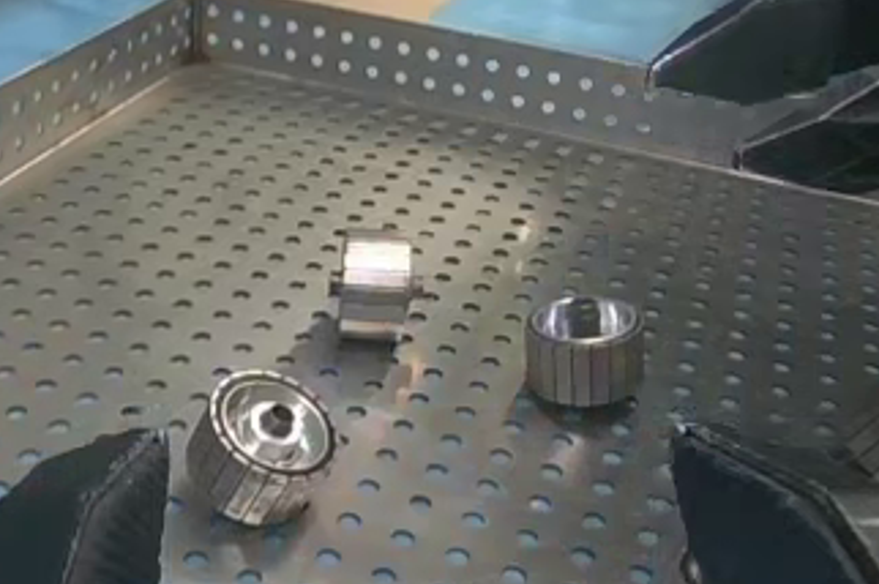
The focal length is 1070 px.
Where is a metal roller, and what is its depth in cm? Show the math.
Pixel: (263, 435)
Endpoints: (228, 517), (293, 379)
Size in the image = sqrt((293 - 228)^2 + (517 - 379)^2) = 153 px
Real size ≈ 4.0 cm
Distance from the camera = focal length * real size / size in the image = 1070 * 4.0 / 153 = 28.0 cm
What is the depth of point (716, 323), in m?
0.367
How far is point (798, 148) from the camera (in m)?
0.242
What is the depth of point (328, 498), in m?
0.288
